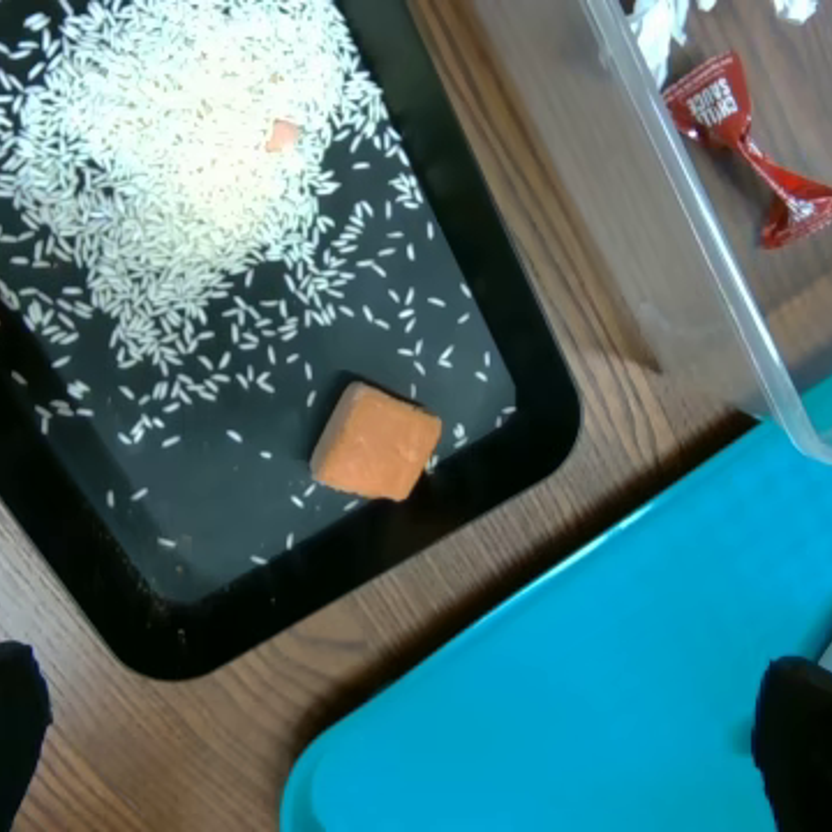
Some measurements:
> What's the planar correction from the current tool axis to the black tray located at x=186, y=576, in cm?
left by 8.4 centimeters and down by 11.2 centimeters
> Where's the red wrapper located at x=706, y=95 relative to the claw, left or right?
right
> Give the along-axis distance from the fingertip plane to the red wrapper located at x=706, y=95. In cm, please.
23.3 centimeters
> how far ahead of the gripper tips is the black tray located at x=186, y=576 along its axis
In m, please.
0.165 meters
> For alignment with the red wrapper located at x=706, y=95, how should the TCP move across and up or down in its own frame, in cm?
right by 11.4 centimeters and up by 5.8 centimeters
